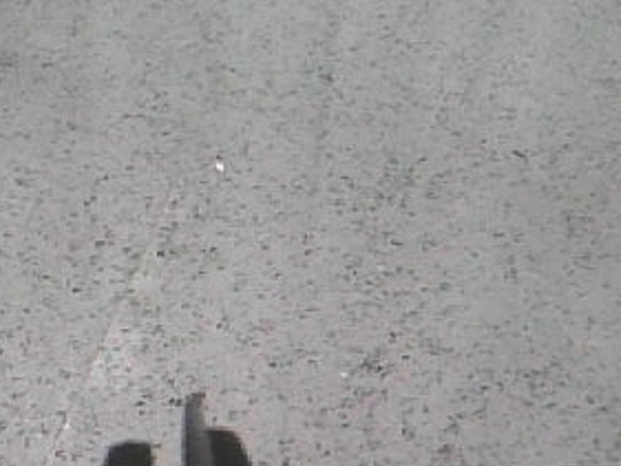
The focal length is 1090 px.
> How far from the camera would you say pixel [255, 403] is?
33.2 centimeters
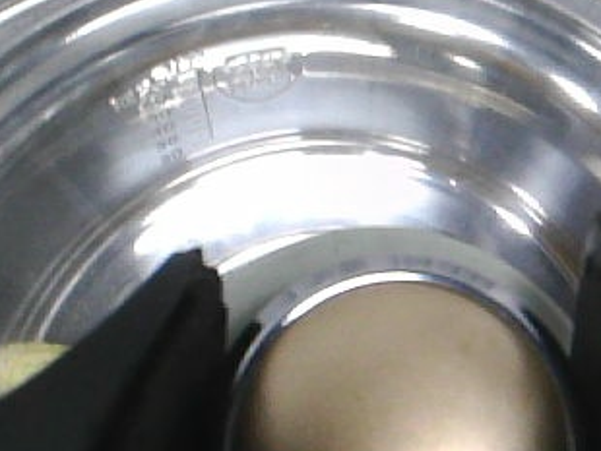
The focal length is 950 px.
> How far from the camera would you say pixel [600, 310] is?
11.1 centimeters
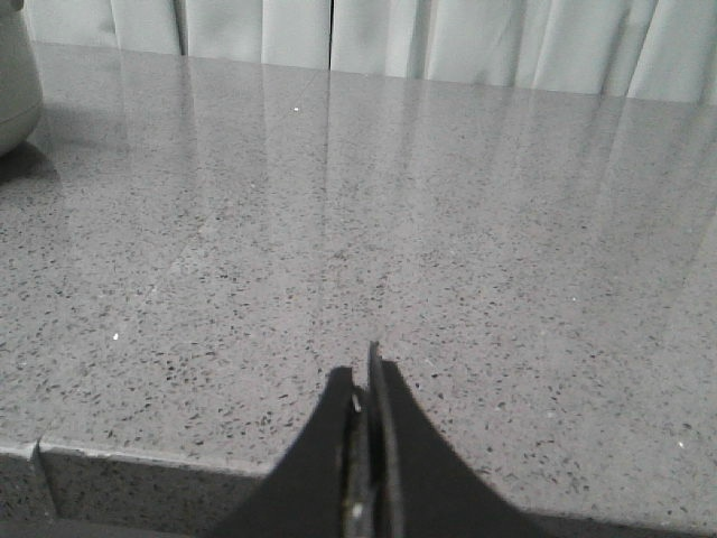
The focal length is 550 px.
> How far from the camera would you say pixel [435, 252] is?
32.1 centimeters
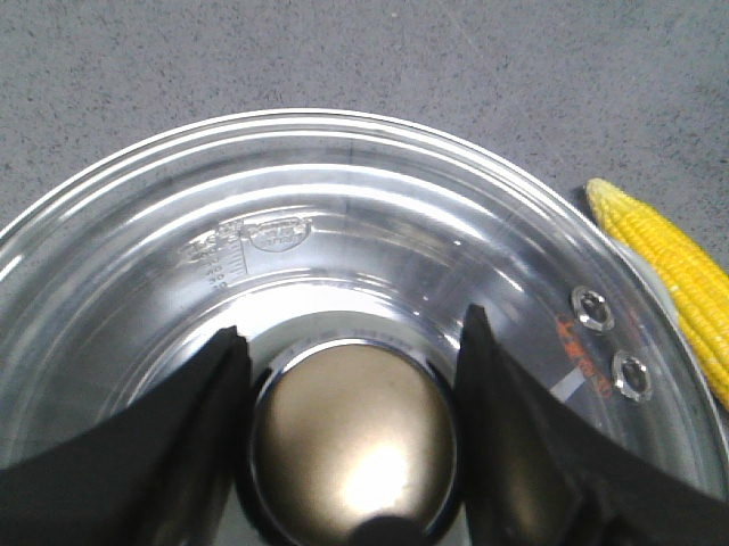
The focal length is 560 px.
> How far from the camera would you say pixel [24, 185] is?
36.5 centimeters
